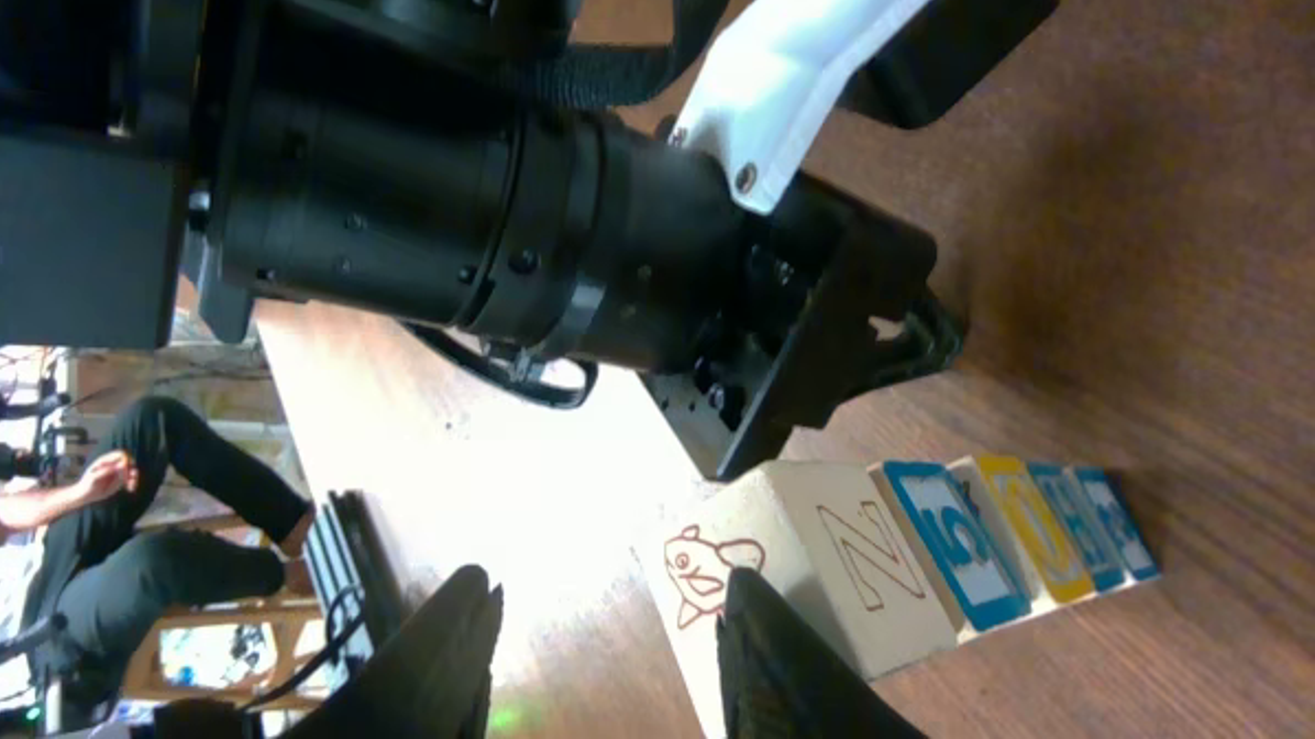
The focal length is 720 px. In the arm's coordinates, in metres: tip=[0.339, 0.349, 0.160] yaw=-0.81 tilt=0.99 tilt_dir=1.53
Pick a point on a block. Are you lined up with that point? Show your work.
Block: pixel (975, 583)
Going straight down, the gripper lands at: (685, 592)
Gap right in the image: about 0.026 m
Gap up in the image: about 0.000 m
Image right, in the arm's axes = (cos(yaw), sin(yaw)) = (cos(-0.81), sin(-0.81)) = (0.689, -0.724)
Image up, in the arm's axes = (-sin(yaw), cos(yaw)) = (0.724, 0.689)
Move = gap right * image right + gap up * image up = 0.026 * (0.689, -0.724) + 0.000 * (0.724, 0.689) = (0.018, -0.019) m
Target = tip + move = (0.339, 0.349) + (0.018, -0.019) = (0.357, 0.330) m
Distance to move = sqrt(0.018^2 + (-0.019)^2) = 0.026 m
Lined up (within 0.02 m)? 0.026 >= 0.02, so no
